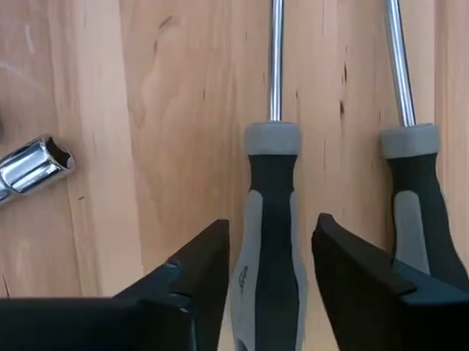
Input: How far past the fingertips, in the pointing direction, is the grey-and-black screwdriver at pixel x=269, y=224?
Output: 8 mm
